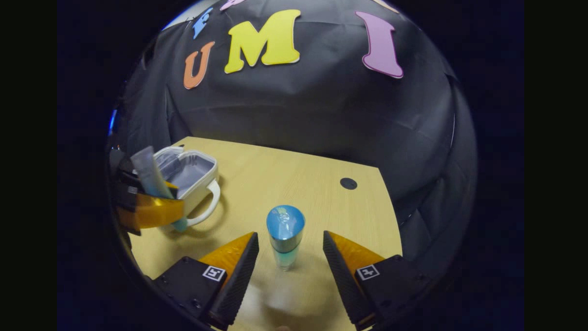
**Give the 3D distance separating pixel (284, 68) and pixel (304, 92). I need it in millimetres.**
134

**Estimate depth: pixel (306, 144). I need it in millimetres.**
660

**Pixel (187, 264) — depth (millimetres)?**
61

**camera to pixel (304, 92) distance pls
I need it in millimetres.**
544

**Is pixel (336, 100) less than 250mm out from the lens?**
Nope

**the camera and pixel (374, 141) more than 300mm apart?**
Yep

**what is distance of pixel (394, 142) to the camera
I need it in millimetres.**
538

